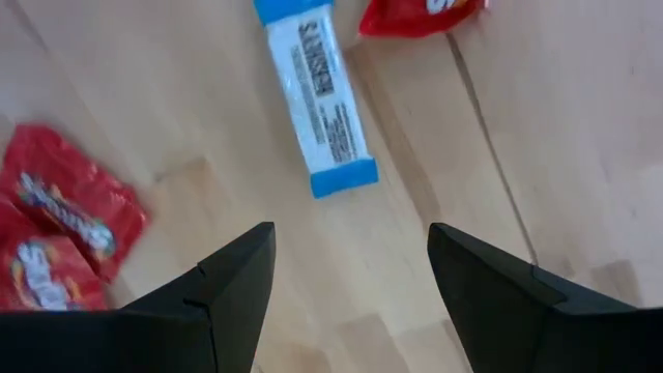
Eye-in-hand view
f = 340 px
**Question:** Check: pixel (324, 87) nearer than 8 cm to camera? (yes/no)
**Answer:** no

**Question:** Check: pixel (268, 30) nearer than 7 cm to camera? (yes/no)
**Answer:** no

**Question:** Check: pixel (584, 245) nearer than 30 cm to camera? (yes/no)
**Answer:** yes

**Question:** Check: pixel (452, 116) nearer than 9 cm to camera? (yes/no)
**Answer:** no

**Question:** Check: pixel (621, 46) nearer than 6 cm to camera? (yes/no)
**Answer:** no

